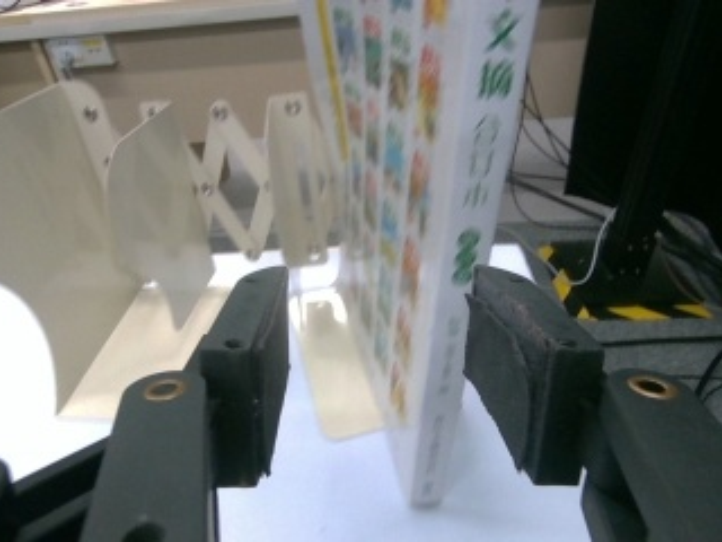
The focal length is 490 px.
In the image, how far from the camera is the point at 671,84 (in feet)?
3.602

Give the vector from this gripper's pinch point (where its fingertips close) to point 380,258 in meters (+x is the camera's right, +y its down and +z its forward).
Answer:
(0.006, -0.013, 0.139)

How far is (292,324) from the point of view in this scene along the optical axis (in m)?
0.360

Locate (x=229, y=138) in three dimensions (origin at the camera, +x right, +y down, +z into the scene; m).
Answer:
(-0.087, -0.087, 0.318)

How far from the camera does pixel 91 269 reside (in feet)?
1.132

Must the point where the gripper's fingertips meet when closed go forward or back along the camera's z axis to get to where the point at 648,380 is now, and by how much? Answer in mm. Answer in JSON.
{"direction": "back", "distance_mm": 41}

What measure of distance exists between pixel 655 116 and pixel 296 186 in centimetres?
112.7

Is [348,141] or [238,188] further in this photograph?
[238,188]

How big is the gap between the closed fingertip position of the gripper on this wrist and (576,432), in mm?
51

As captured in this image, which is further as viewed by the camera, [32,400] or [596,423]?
[32,400]

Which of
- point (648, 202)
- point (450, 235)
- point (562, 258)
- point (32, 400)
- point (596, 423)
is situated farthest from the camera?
point (562, 258)

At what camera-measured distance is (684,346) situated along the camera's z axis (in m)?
1.195

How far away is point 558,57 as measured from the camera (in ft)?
4.579

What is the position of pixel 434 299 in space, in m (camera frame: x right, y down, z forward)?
(0.025, 0.010, 0.172)

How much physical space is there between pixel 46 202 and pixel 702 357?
1.329 meters

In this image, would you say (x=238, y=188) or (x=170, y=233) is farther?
(x=238, y=188)

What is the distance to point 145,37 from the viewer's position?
1331mm

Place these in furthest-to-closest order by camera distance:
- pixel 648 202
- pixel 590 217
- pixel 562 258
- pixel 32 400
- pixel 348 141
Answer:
pixel 590 217 > pixel 562 258 > pixel 648 202 > pixel 32 400 > pixel 348 141

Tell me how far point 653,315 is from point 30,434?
137.4 cm

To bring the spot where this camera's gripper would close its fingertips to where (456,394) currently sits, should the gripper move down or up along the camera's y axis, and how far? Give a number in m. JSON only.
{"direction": "down", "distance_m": 0.043}

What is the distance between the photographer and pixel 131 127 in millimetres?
1497

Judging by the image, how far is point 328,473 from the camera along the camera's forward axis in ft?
0.866

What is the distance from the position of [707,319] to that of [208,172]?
53.31 inches

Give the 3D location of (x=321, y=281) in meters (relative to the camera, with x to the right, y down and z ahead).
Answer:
(-0.032, 0.008, 0.395)

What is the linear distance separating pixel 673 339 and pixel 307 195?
1194 millimetres

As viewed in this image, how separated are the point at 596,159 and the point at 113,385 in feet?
4.479

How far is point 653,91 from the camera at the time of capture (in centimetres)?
114.5
